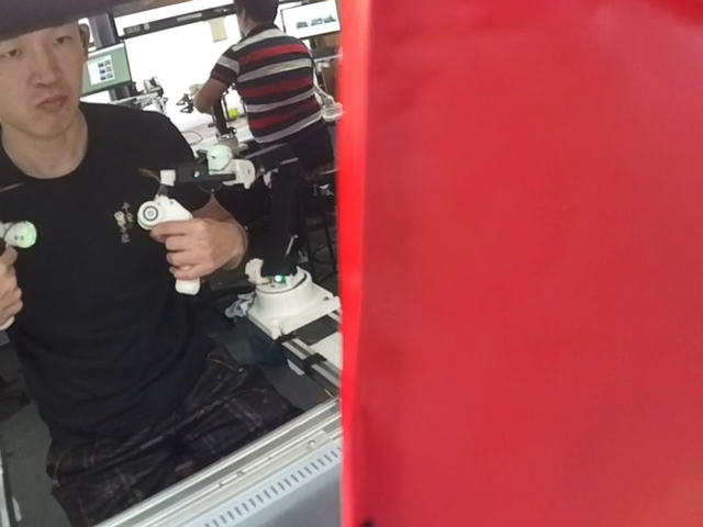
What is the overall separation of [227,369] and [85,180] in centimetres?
46.2

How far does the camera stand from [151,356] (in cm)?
93.8

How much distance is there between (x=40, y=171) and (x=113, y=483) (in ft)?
1.771

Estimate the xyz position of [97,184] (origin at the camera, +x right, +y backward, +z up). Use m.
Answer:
(-0.379, -0.807, 0.120)

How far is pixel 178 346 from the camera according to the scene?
0.995 meters

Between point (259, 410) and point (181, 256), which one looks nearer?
point (181, 256)

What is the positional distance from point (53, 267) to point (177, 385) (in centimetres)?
33.2

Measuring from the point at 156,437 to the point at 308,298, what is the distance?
42.8 cm

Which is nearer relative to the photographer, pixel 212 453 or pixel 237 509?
pixel 237 509

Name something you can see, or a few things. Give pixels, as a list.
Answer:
- lid (528, 264)

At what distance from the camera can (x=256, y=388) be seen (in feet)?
3.437

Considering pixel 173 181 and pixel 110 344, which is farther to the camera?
pixel 110 344

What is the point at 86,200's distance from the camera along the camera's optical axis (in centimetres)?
79.5

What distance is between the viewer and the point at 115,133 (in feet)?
2.742

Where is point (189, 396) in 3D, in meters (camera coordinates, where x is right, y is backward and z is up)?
(-0.292, -1.008, -0.248)

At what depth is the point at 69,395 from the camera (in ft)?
2.883

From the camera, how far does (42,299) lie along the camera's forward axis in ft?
2.569

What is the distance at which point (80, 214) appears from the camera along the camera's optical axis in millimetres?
790
